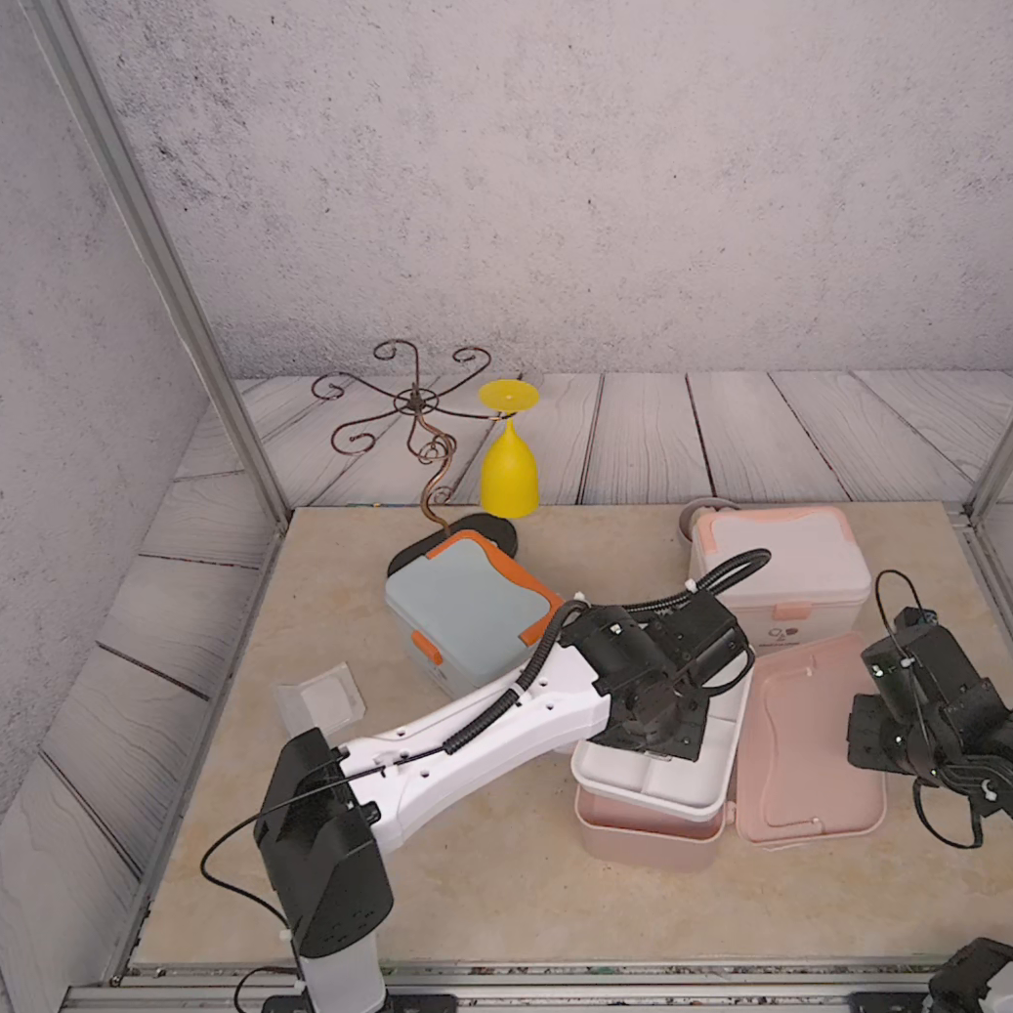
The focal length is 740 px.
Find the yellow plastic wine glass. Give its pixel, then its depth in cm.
(511, 484), 98.3 cm
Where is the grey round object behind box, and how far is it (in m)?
(688, 508), 1.146 m
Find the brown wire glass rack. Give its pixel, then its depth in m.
(418, 402), 0.924 m
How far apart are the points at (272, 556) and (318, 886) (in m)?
0.906
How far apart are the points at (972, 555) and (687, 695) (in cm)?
73.7
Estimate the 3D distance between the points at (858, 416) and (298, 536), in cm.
91.9
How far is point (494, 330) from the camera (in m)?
1.030
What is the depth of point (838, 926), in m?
0.820
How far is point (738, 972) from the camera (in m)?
0.812
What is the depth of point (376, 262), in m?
0.952
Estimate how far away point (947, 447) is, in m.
1.187
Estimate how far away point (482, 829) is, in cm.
89.0
